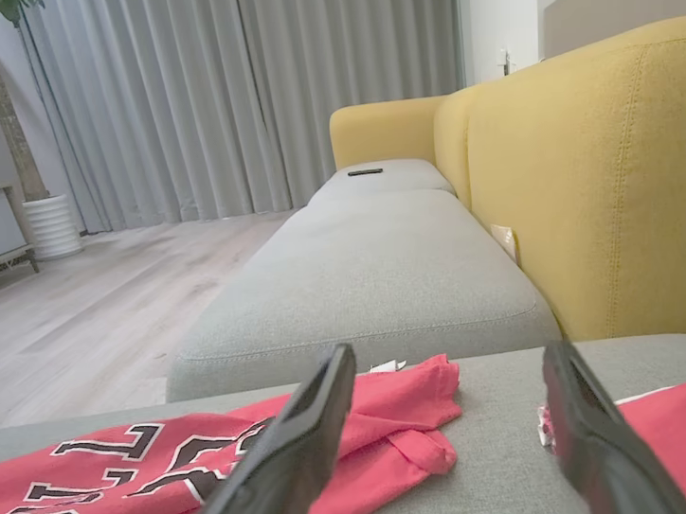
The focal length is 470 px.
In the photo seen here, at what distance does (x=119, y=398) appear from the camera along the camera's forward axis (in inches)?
51.69

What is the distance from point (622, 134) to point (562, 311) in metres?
0.274

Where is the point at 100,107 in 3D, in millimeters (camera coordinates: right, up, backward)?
(-1687, 1045, -3874)

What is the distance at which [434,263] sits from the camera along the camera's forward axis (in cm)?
78.9

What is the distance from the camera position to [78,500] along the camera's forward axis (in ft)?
0.965

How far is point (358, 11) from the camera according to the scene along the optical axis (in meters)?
3.505

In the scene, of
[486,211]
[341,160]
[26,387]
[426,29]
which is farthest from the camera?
[426,29]

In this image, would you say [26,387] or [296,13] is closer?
[26,387]

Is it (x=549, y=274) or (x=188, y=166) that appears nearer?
(x=549, y=274)

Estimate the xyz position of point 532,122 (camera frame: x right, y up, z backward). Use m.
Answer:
(0.317, 0.229, -0.773)

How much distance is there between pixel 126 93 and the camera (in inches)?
149.54

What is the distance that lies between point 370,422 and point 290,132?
3.637m

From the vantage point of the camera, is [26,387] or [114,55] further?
[114,55]

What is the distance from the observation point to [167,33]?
3.682 meters

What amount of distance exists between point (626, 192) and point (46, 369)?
1712 millimetres

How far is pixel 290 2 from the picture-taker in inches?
139.58

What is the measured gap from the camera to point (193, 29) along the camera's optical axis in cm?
365.3

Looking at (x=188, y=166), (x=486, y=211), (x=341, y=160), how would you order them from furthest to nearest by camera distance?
(x=188, y=166)
(x=341, y=160)
(x=486, y=211)

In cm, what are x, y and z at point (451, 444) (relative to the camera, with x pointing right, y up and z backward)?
(7.5, -13.2, -31.0)

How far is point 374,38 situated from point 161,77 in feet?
5.005

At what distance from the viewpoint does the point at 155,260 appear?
2.820 m

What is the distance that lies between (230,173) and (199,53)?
820 millimetres

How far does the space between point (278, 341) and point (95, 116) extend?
379.8cm
